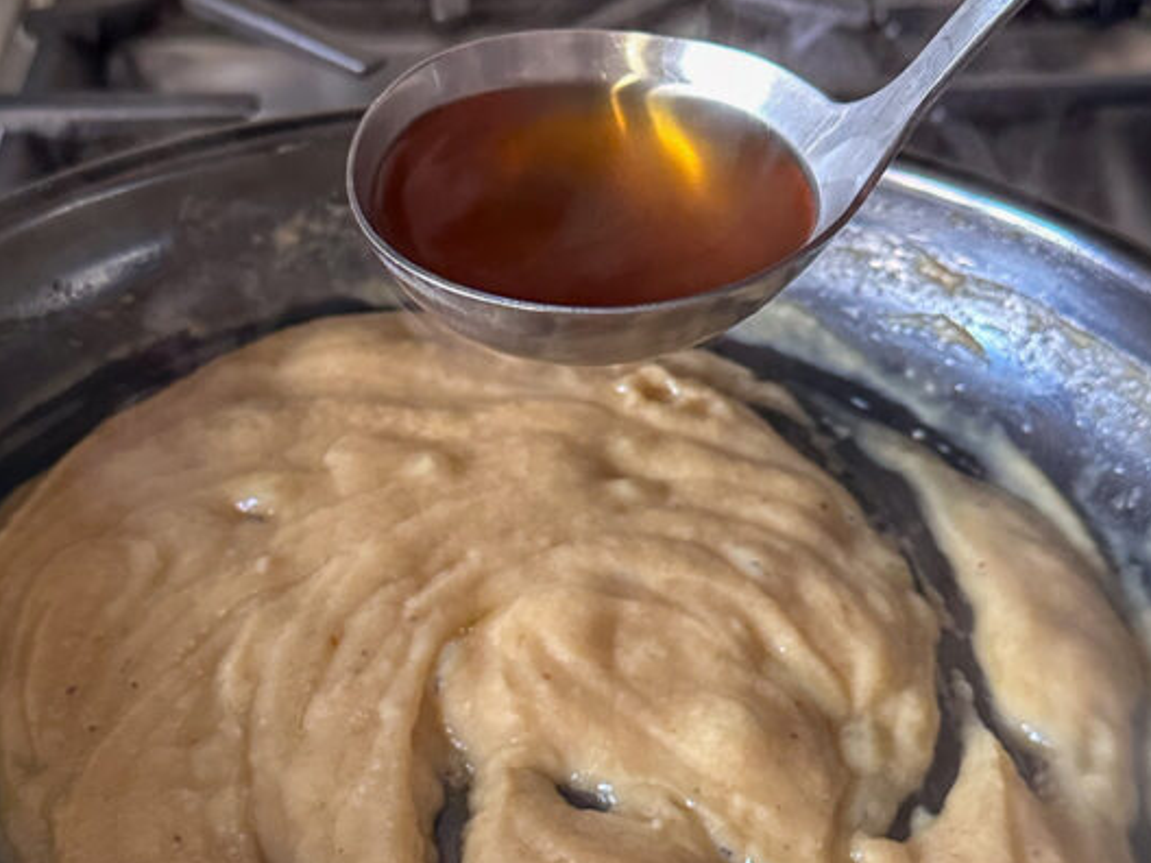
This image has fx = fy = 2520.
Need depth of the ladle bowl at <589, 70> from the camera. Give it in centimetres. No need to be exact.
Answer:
Approximately 45 centimetres.
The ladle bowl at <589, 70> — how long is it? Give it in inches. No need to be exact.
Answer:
It's about 3 inches long.
